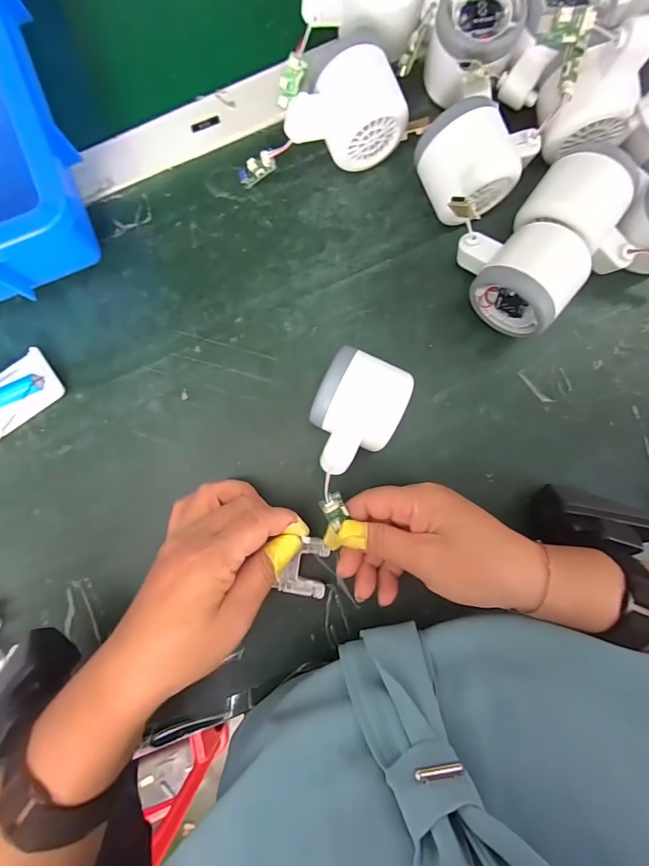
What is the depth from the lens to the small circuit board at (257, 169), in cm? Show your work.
Edge pixels: (239, 181), (273, 156)
Physical size across the line of sight ≈ 3.2 cm
Size in the image = √((273 - 239)² + (181 - 156)²) = 42 px
Focal length ≈ 390 px
Depth = focal length · physical size / size in the image = 390 · 3.2 / 42 = 29.7 cm
